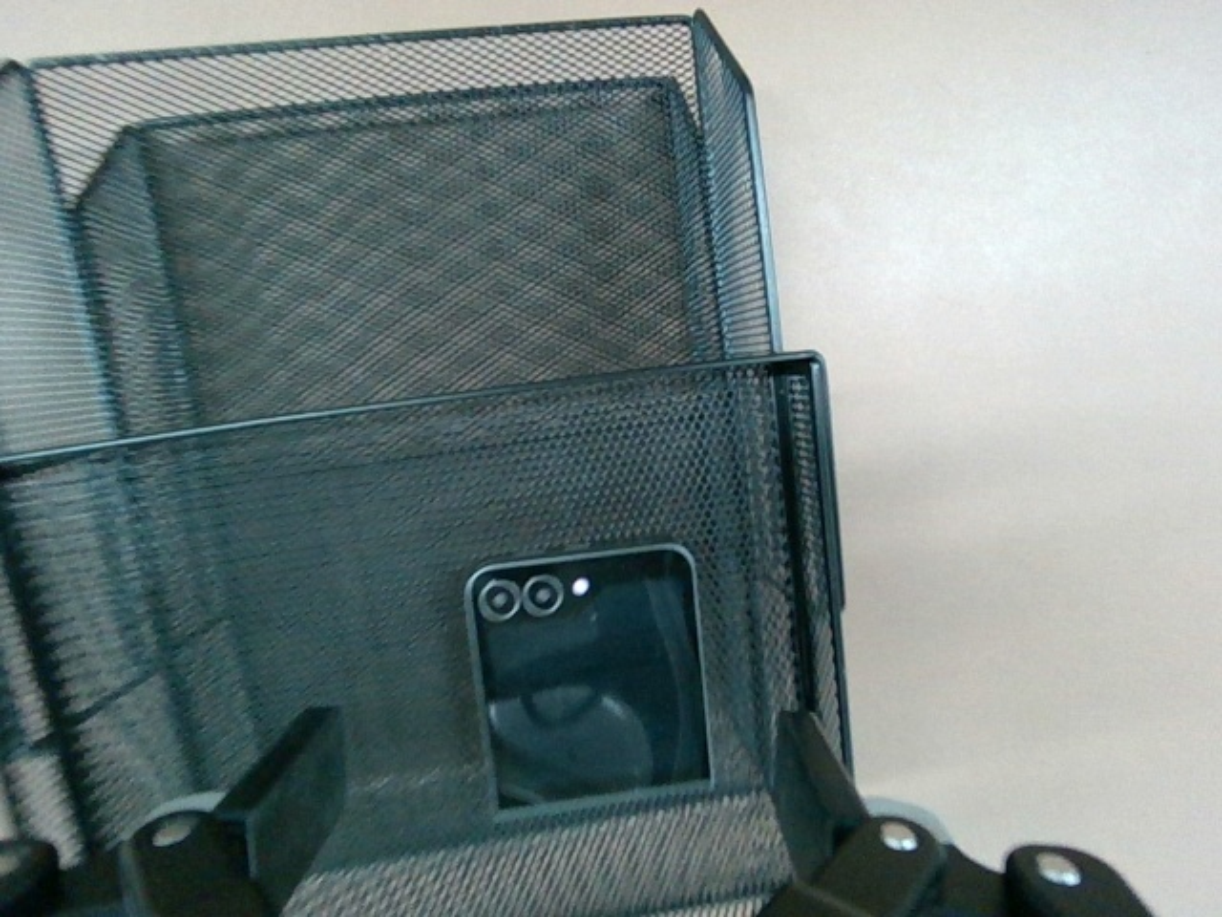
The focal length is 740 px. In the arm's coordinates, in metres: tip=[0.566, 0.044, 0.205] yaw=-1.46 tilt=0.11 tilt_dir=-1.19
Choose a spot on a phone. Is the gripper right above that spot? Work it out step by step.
Phone: pixel (583, 639)
Where the gripper would land: (556, 637)
Error right in the picture ≈ 0.008 m
Error up in the picture ≈ -0.001 m
Picture right, in the arm's axes = (cos(yaw), sin(yaw)) = (cos(-1.46), sin(-1.46)) = (0.111, -0.994)
Picture up, in the arm's axes = (-sin(yaw), cos(yaw)) = (0.994, 0.111)
Move = error right * picture right + error up * picture up = 0.008 * (0.111, -0.994) + (-0.001) * (0.994, 0.111) = (0.000, -0.008) m
Goal = tip + move = (0.566, 0.044) + (0.000, -0.008) = (0.566, 0.036) m
Length of the move = sqrt(0.000^2 + (-0.008)^2) = 0.008 m
Lined up (within 0.02 m)? 0.008 < 0.02, so yes
